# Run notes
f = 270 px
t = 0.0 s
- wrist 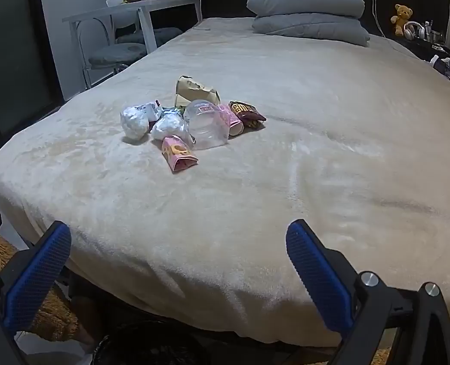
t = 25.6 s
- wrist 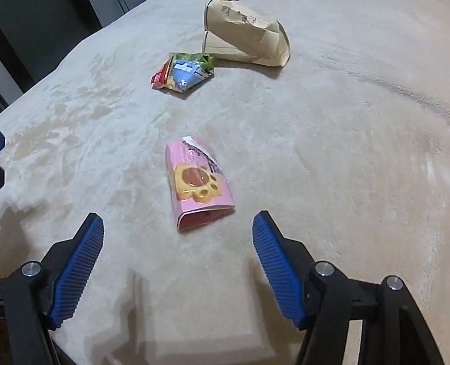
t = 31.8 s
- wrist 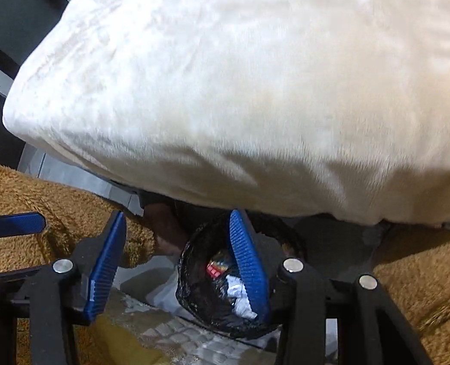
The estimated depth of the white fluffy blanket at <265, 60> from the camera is 19.5 cm.
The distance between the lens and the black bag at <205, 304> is 50.5 cm.
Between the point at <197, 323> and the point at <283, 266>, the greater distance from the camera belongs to the point at <197, 323>.
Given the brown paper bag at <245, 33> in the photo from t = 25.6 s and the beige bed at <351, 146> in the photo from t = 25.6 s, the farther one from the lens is the brown paper bag.
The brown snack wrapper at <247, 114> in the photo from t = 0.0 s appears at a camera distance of 45.1 cm.
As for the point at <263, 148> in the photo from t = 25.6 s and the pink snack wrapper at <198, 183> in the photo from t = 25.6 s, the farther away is the point at <263, 148> in the photo from t = 25.6 s.
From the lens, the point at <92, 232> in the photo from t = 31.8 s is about 38.1 cm away.
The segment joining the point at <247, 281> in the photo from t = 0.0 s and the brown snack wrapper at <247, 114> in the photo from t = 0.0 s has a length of 28.5 cm.
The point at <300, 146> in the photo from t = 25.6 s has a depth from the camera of 20.0 cm.
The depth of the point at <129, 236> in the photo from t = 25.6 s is 18.3 cm.
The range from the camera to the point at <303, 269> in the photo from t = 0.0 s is 10.6 cm.
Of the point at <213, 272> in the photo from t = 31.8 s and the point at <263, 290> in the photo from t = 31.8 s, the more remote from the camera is the point at <213, 272> in the photo from t = 31.8 s.
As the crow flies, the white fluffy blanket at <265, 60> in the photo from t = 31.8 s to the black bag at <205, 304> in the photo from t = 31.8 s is 47.2 cm.
